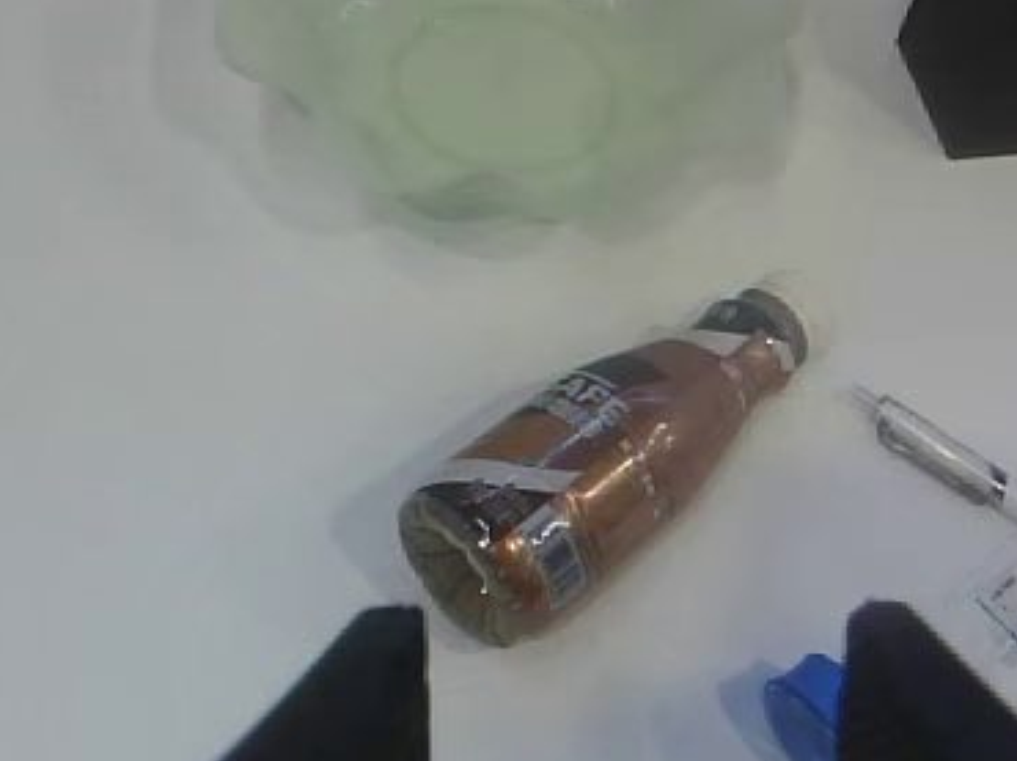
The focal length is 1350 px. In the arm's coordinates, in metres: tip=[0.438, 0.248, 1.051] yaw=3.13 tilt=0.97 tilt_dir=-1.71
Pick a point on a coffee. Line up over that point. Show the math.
Coffee: pixel (606, 457)
Spot straight below the gripper: below the image
Offset right in the image ≈ 0.034 m
Offset up in the image ≈ 0.152 m
Image right, in the arm's axes = (cos(yaw), sin(yaw)) = (cos(3.13), sin(3.13)) = (-1.000, 0.012)
Image up, in the arm's axes = (-sin(yaw), cos(yaw)) = (-0.012, -1.000)
Move = offset right × image right + offset up × image up = 0.034 × (-1.000, 0.012) + 0.152 × (-0.012, -1.000) = (-0.036, -0.152) m
New position = tip + move = (0.438, 0.248) + (-0.036, -0.152) = (0.402, 0.096) m
Distance to move = √((-0.036)² + (-0.152)²) = 0.156 m
Lined up before moving (within 0.02 m)? 0.156 ≥ 0.02, so no
